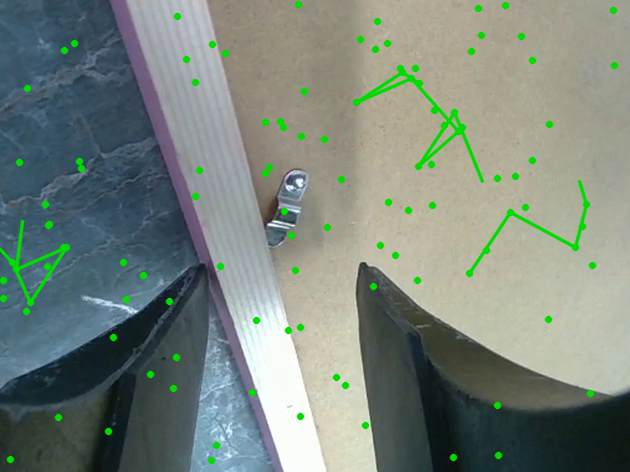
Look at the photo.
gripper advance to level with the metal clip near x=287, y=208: 19 mm
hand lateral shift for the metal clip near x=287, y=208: right 1 mm
